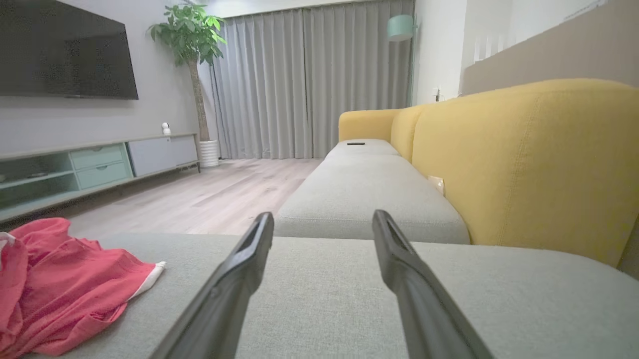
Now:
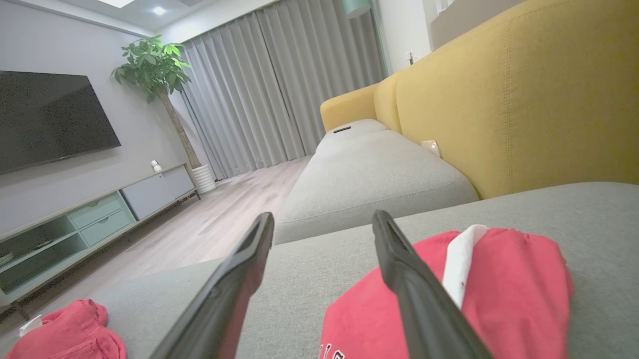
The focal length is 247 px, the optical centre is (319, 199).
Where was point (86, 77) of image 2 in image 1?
[123, 25]
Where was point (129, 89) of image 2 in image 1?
[161, 48]
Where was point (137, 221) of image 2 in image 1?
[133, 177]
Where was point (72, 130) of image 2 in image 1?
[95, 72]
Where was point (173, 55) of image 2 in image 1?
[213, 27]
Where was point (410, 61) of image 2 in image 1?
[436, 97]
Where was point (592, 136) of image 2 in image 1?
[585, 214]
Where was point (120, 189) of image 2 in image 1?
[126, 142]
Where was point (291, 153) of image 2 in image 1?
[300, 152]
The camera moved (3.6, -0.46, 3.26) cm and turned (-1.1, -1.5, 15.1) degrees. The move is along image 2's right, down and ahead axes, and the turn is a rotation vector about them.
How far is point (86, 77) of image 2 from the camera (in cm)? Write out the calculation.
Match in image 1: (123, 25)
Lens distortion: too large to triangulate
Depth: about 229.0 cm
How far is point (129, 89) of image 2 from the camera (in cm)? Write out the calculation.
Match in image 1: (161, 48)
Lens distortion: small
Corrected for the turn = (161, 48) rotated by (1.1, 1.5, -15.1) degrees = (134, 90)
Shift in x = 134 - 129 = 5 px, too small to triangulate
Depth: about 283.2 cm
